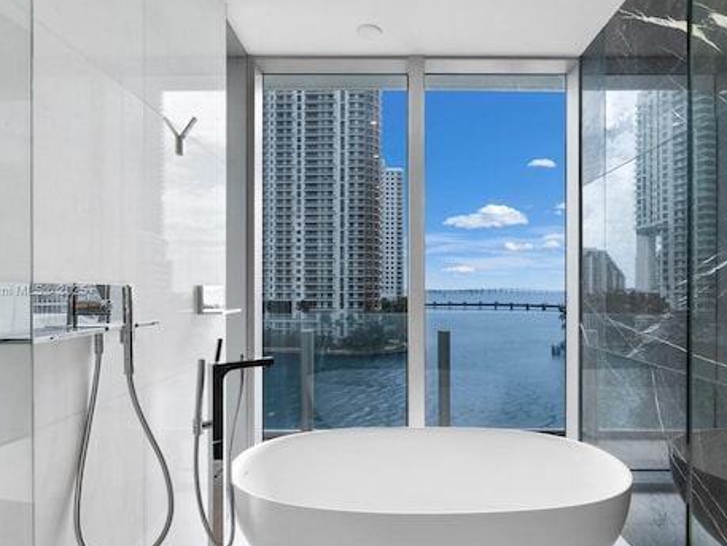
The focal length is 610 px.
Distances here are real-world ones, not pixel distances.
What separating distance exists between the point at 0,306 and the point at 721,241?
1426 mm

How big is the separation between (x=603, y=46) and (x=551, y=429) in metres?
2.16

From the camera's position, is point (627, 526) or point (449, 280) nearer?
point (627, 526)

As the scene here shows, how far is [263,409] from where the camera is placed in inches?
143

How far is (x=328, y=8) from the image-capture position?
9.71 ft

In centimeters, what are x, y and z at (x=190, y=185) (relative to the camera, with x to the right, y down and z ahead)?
(-68, -34, 247)

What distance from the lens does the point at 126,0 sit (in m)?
1.87

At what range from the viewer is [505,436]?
9.67 ft

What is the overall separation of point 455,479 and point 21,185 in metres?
2.54

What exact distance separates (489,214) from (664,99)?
4.18ft

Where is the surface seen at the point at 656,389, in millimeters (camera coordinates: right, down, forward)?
(1219, 483, 2483)

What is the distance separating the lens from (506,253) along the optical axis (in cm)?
360

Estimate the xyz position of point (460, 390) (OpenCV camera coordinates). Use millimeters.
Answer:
(581, 704, 3618)

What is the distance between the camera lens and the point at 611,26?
9.92 feet

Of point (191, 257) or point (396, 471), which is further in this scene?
point (396, 471)

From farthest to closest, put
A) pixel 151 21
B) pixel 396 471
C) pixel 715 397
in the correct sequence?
pixel 396 471, pixel 151 21, pixel 715 397

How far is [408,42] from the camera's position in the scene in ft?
11.0

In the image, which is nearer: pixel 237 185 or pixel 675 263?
pixel 675 263

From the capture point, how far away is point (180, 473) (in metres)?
2.31

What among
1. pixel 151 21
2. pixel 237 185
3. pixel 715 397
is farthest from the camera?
pixel 237 185

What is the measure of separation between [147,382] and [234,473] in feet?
1.85

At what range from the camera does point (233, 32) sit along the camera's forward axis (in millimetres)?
3253

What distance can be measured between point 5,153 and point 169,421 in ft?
5.09
